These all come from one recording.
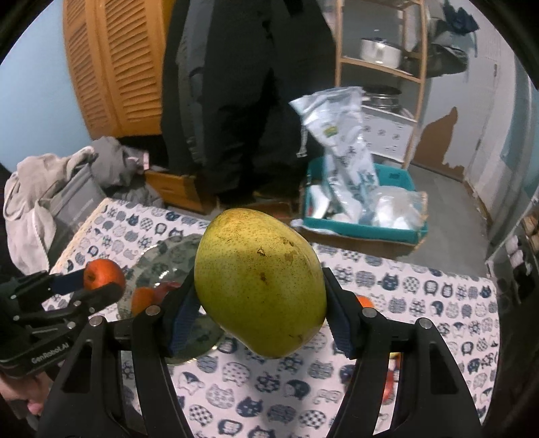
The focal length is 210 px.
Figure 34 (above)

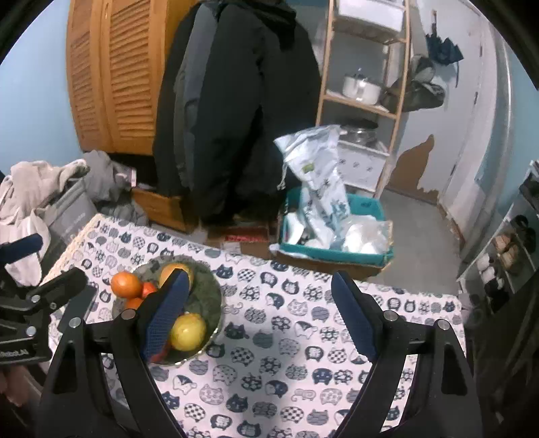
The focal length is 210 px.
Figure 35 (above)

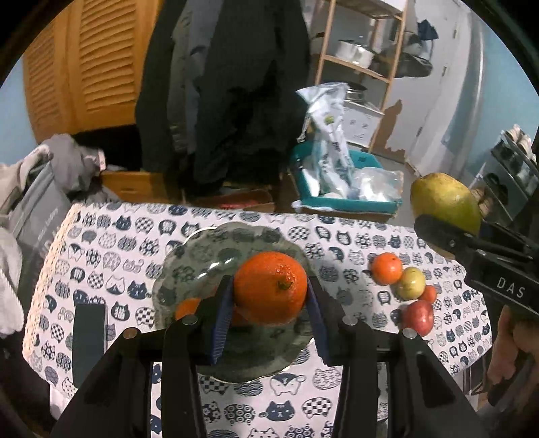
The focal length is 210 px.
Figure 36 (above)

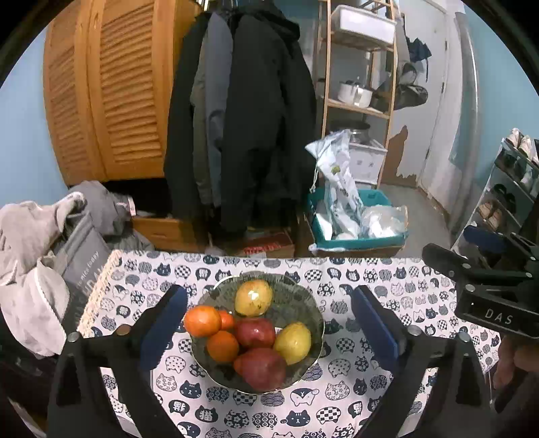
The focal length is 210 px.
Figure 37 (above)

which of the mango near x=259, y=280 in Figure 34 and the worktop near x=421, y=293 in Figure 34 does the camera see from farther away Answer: worktop
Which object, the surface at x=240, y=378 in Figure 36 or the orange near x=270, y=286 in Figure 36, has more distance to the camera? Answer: surface at x=240, y=378 in Figure 36
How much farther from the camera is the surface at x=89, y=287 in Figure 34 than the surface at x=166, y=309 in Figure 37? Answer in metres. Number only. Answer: 0.041
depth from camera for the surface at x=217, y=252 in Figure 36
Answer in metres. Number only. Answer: 0.364
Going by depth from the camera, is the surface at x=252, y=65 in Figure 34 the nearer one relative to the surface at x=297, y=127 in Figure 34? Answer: Yes.
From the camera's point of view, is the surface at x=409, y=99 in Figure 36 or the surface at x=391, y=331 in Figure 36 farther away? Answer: surface at x=409, y=99 in Figure 36
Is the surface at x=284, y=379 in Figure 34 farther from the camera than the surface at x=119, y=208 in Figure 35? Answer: No.
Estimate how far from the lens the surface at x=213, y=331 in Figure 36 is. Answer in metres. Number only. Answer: 0.072
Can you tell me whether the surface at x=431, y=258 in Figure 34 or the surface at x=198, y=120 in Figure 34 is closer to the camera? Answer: surface at x=198, y=120 in Figure 34
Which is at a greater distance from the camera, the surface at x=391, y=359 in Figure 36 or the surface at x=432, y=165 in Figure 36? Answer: surface at x=432, y=165 in Figure 36
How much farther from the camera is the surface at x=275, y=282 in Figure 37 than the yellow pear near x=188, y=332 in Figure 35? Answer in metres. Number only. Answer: 0.159
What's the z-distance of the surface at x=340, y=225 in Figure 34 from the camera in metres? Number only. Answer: 0.468
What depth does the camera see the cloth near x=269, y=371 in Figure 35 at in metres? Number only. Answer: 0.298
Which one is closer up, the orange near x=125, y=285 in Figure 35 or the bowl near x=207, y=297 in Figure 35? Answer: orange
